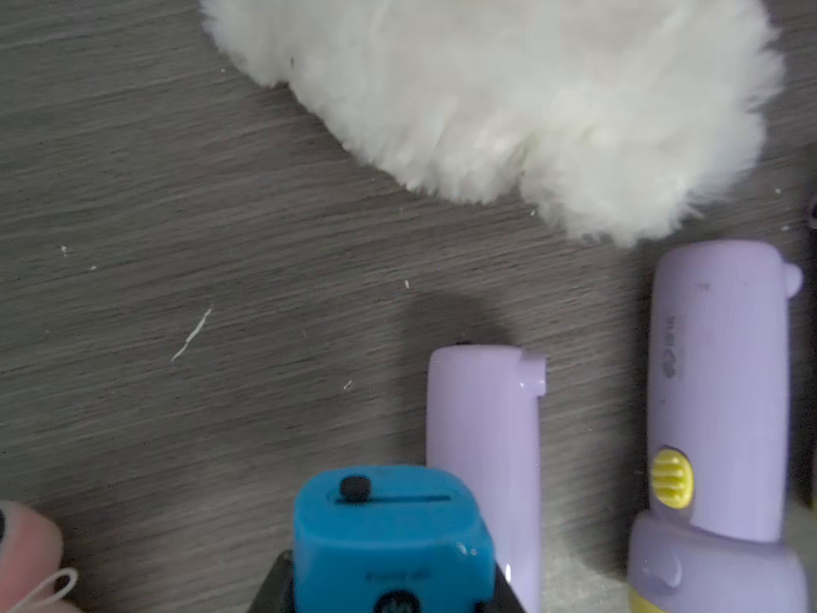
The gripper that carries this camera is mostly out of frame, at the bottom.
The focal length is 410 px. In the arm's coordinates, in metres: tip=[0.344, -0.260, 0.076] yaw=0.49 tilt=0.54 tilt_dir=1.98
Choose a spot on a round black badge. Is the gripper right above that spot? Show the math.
Round black badge: at (395, 610)
Spot straight below the gripper: (377, 574)
Error right in the image ≈ 0.002 m
Error up in the image ≈ 0.007 m (measured in the arm's xy plane; from this camera angle, the point appears below the landing spot)
Image right, in the arm's axes = (cos(yaw), sin(yaw)) = (cos(0.49), sin(0.49)) = (0.882, 0.471)
Image up, in the arm's axes = (-sin(yaw), cos(yaw)) = (-0.471, 0.882)
Move = error right × image right + error up × image up = 0.002 × (0.882, 0.471) + 0.007 × (-0.471, 0.882) = (-0.002, 0.007) m
Target = tip + move = (0.344, -0.260) + (-0.002, 0.007) = (0.342, -0.253) m
Length of the move = √((-0.002)² + 0.007²) = 0.007 m
Lined up (within 0.02 m)? 0.007 < 0.02, so yes
